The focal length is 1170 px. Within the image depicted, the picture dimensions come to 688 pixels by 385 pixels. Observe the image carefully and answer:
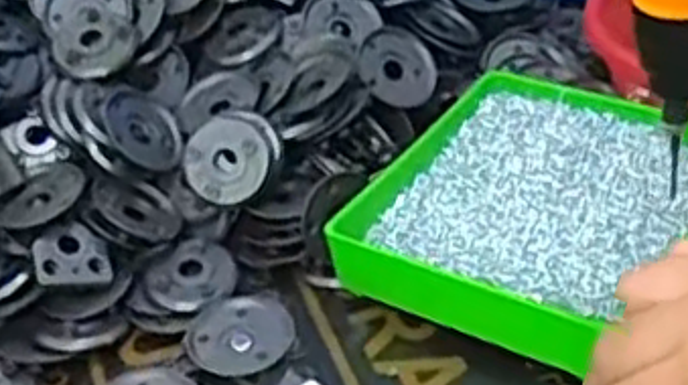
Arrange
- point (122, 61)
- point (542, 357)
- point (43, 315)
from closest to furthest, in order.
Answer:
point (542, 357), point (43, 315), point (122, 61)

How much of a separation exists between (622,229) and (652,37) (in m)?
0.116

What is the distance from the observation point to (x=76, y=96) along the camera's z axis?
21.81 inches

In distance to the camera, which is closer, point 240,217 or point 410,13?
point 240,217

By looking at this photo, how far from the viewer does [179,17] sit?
591mm

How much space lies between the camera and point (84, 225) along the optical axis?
1.731 feet

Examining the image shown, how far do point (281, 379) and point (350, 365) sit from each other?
37mm

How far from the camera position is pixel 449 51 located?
1.983 feet

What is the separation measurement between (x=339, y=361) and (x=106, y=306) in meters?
0.108

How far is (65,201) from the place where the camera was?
0.526 m

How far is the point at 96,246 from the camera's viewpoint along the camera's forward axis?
525 mm

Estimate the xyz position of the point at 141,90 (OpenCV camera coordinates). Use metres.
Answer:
(-0.100, -0.051, 0.580)

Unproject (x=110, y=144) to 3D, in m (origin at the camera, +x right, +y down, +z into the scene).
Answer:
(-0.107, -0.022, 0.537)

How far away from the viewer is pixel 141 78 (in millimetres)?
585

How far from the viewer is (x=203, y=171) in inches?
21.01

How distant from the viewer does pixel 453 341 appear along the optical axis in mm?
492

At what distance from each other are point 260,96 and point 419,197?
0.299 feet

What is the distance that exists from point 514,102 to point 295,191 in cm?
11.7

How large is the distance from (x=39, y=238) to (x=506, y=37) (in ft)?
0.881

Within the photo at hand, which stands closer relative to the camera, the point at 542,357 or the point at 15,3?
the point at 542,357

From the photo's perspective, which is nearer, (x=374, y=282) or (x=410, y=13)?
(x=374, y=282)

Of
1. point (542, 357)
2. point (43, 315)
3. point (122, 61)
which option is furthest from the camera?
point (122, 61)

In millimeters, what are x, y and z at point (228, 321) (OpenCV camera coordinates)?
(-48, 53, 483)
